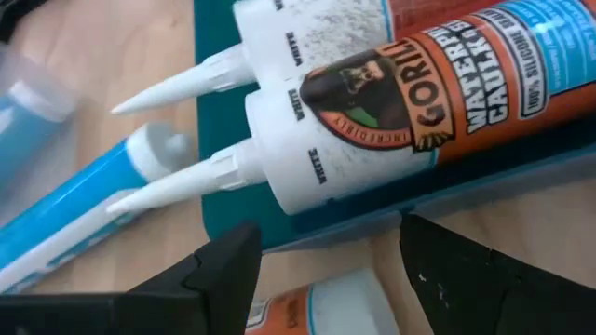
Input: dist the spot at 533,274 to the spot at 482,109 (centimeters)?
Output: Approximately 4.3 cm.
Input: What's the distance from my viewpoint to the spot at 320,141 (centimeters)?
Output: Approximately 8.4 cm.
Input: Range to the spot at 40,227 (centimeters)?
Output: Approximately 18.3 cm.
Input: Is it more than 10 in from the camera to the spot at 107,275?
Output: No.
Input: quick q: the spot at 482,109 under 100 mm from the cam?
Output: Yes.
